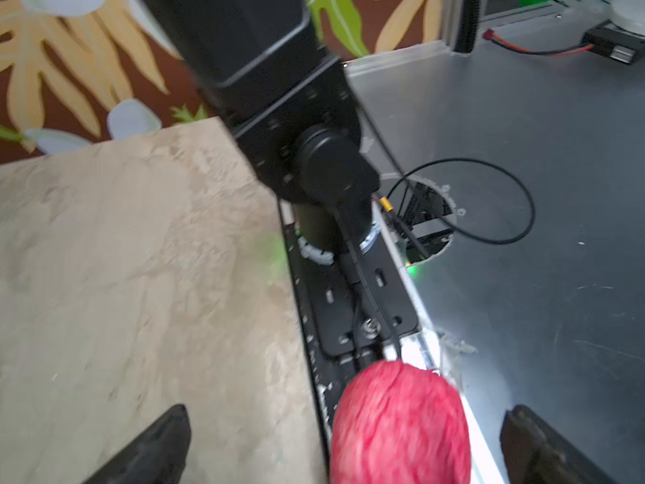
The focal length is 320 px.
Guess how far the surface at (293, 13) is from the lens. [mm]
134mm
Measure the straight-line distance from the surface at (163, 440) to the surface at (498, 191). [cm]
30.2cm
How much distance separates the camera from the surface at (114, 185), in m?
0.367m
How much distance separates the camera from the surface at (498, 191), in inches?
11.3in
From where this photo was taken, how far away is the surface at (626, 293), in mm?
214mm
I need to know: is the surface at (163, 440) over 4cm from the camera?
Yes
